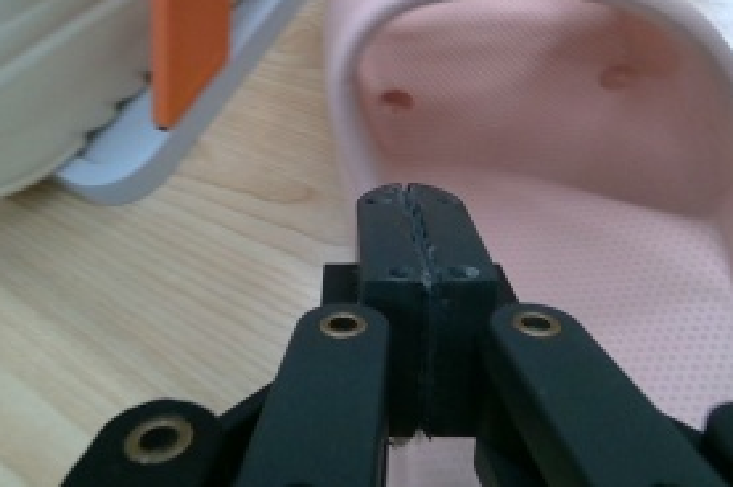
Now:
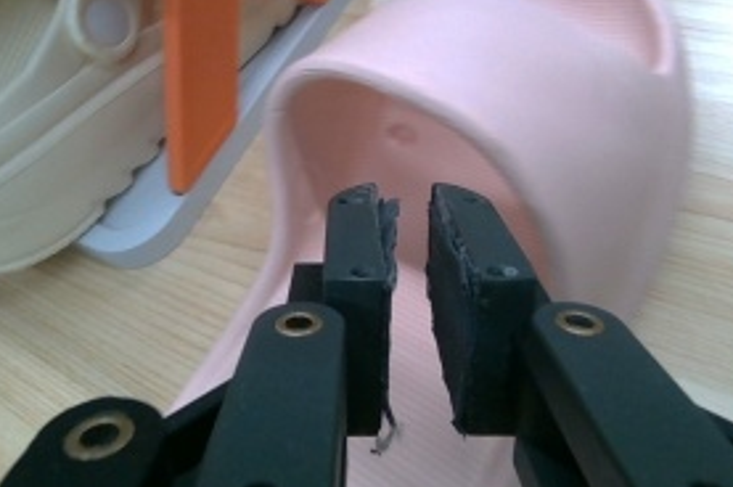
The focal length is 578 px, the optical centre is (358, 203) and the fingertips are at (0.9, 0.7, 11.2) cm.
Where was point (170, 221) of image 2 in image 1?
[154, 157]
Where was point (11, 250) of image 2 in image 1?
out of view
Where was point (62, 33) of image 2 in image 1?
out of view
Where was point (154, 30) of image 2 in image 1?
out of view
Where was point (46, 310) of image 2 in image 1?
[21, 244]
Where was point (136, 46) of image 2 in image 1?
out of view
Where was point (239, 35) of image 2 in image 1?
out of view
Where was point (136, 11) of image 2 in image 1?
out of view
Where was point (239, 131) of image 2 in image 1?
[231, 68]
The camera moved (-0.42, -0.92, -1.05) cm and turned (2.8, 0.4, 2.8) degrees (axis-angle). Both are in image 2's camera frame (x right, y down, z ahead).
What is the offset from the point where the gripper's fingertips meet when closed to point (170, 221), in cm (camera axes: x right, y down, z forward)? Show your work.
Same point in image 1: (154, 157)
Lens distortion: small
Without the rotation = (154, 157) rotated by (-2.8, -0.4, -2.8) degrees = (149, 195)
Parallax in y = 195 - 221 = -26 px
Pixels from centre = 195 - 203 = -8 px
Depth = (focal length · move down - pixels from centre · move ahead) / parallax = (578 · (-0.92) - (-8) · (-1.05)) / (-26) = (-531.76 - 8.4) / (-26) = -540.16 / (-26) = 20.8 cm
Right of the camera = (x - centre x) · depth / focal length = (170 - 358) · 20.8 / 578 = -6.8 cm
Down from the camera = (y - centre y) · depth / focal length = (221 - 203) · 20.8 / 578 = 0.6 cm
From the fingertips = (right, down, depth) - fingertips = (-6.8, 0.6, 20.8) - (0.9, 0.7, 11.2) = (-7.7, -0.1, 9.6) cm
Would the fingertips close on that exact spot? no
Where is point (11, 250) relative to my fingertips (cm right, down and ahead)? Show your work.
Same point in image 1: out of view, so can't triangulate
Estimated depth ≈ 19.5 cm
Right of the camera = (x - centre x) · depth / focal length = (11 - 358) · 19.5 / 578 = -11.7 cm
Down from the camera = (y - centre y) · depth / focal length = (250 - 203) · 19.5 / 578 = 1.6 cm
From the fingertips = (right, down, depth) - fingertips = (-11.7, 1.6, 19.5) - (0.9, 0.7, 11.2) = (-12.6, 0.9, 8.3) cm
Would the fingertips close on that exact spot? no
